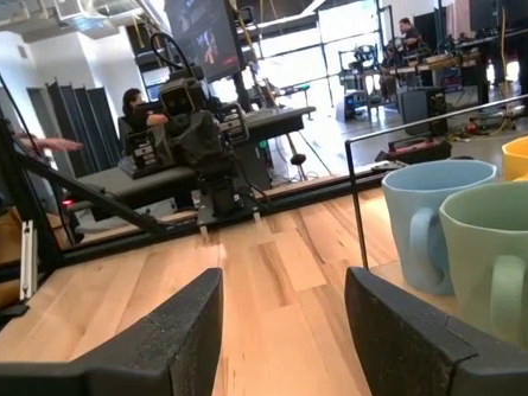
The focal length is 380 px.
Q: my fingertips and the handle @ (509, 268), less than 3.9 inches apart?
A: nope
Q: Tell me how far the end effector's fingertips are from the teal-green mug @ (517, 219).
A: 9.3 inches
Q: Give the horizontal offset in the image from the fingertips to the light blue ceramic mug @ (422, 255).
A: right by 4.4 inches
Q: Would moving the gripper 4 inches in its pointing direction leave it still before the light blue ceramic mug @ (422, 255)?
A: yep
